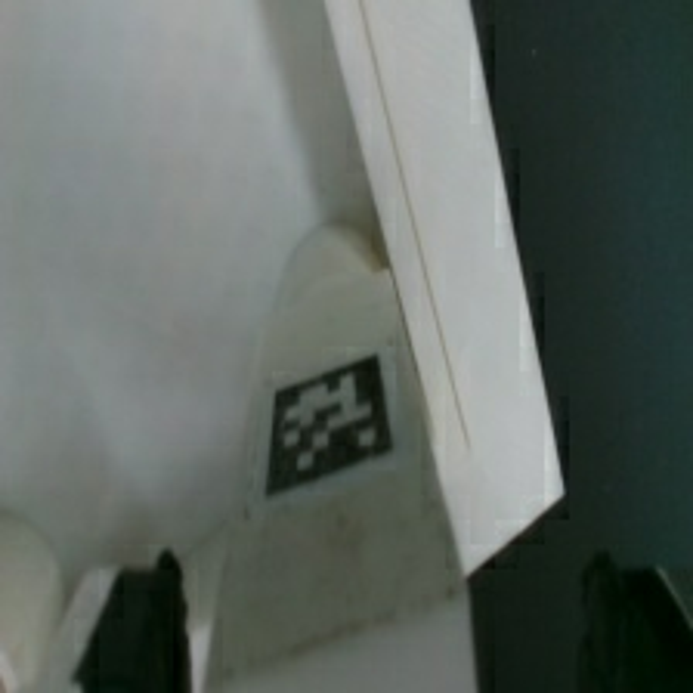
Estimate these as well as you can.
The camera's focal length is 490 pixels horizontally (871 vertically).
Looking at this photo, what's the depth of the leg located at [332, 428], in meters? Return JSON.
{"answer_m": 0.083}
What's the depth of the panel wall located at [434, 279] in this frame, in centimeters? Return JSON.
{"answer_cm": 11.9}
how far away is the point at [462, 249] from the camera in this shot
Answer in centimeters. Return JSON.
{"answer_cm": 11.8}
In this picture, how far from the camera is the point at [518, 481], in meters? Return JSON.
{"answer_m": 0.133}
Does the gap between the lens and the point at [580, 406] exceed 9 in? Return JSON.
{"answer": false}
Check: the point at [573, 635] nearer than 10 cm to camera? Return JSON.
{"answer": false}
